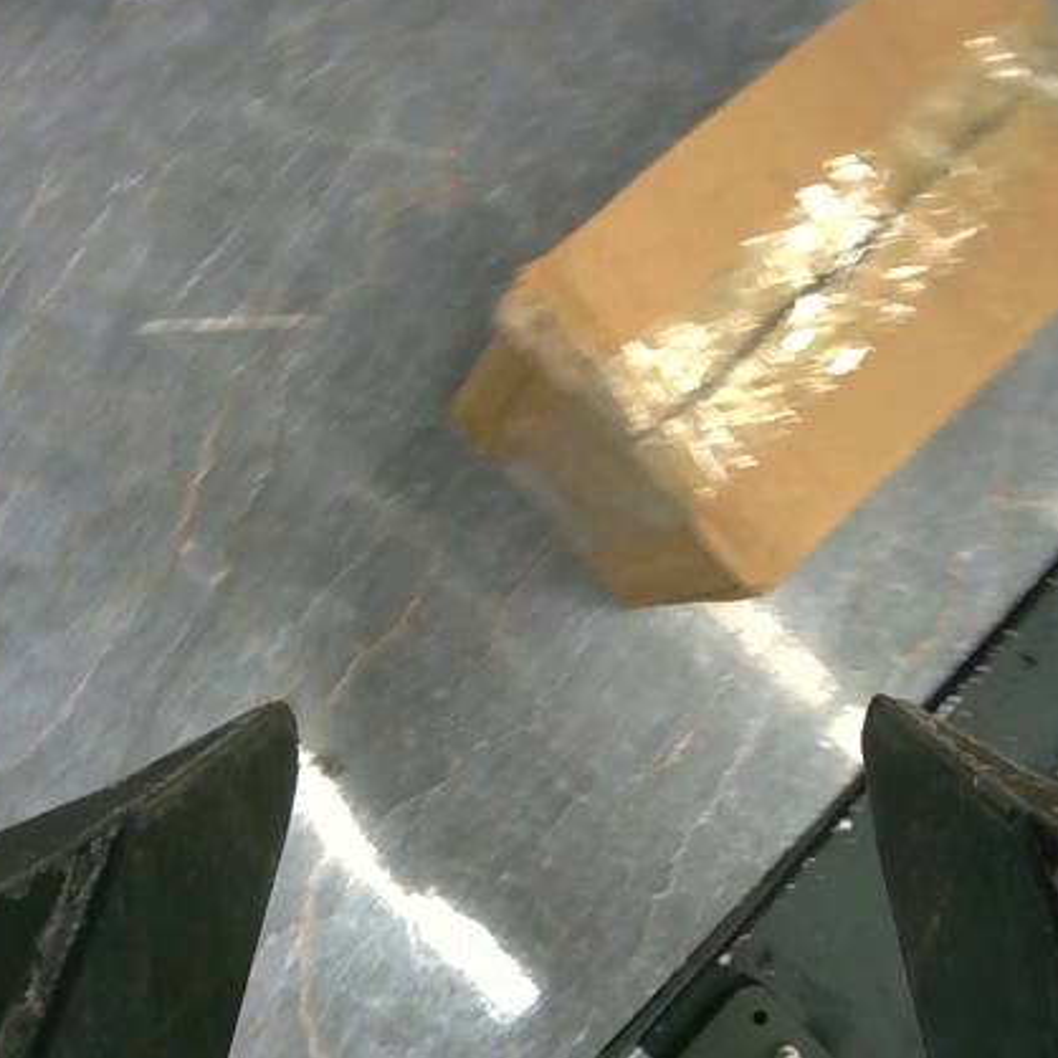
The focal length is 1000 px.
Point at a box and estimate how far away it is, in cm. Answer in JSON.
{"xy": [760, 327], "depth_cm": 28.3}
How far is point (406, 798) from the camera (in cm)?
39.1
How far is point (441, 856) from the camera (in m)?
0.393
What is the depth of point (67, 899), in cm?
8.5
